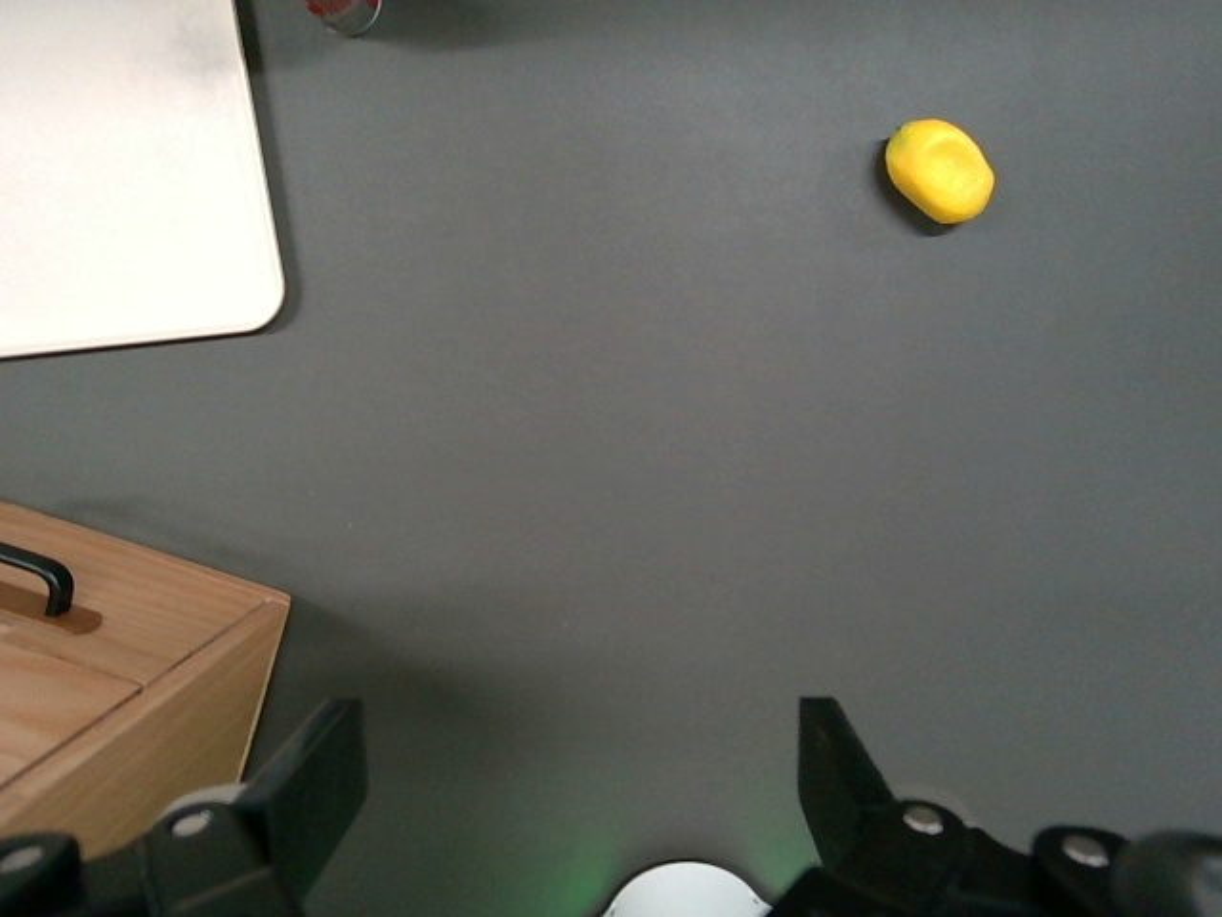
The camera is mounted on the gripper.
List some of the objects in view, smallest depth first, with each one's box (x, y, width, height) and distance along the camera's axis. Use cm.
1. wooden box: [0, 502, 290, 354], 41.3 cm
2. yellow lemon: [884, 118, 111, 106], 50.0 cm
3. white board: [0, 0, 284, 357], 53.5 cm

